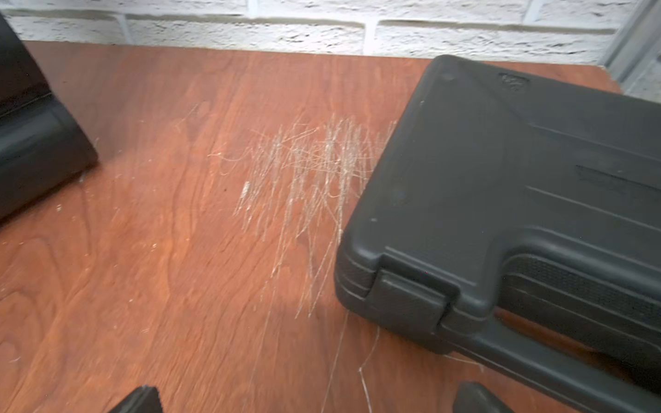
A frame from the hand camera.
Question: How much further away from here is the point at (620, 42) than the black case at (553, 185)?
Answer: Roughly 20.6 cm

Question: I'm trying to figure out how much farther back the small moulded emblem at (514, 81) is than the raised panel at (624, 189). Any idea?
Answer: Roughly 5.5 cm

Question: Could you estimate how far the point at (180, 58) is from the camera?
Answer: Roughly 35.3 cm

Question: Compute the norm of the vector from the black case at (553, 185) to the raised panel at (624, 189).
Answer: Roughly 3.3 cm

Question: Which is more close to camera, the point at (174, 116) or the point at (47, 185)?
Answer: The point at (47, 185)

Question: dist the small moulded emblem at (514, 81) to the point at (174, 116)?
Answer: Roughly 27.5 cm

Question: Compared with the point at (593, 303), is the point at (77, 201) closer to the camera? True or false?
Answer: False

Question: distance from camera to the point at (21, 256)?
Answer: Roughly 19.4 cm

